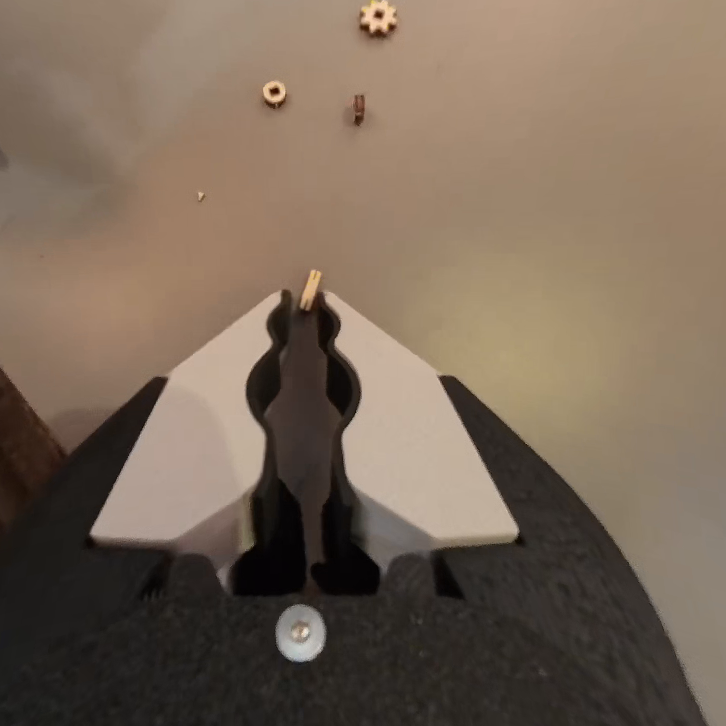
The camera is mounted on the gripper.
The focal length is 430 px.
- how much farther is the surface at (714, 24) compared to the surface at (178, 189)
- 2.8 centimetres.
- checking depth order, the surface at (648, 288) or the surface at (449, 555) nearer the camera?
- The surface at (449, 555).
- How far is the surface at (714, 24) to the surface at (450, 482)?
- 22.0 centimetres.
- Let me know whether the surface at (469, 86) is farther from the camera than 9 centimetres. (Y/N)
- Y.
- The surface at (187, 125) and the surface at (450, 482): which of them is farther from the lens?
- The surface at (187, 125).
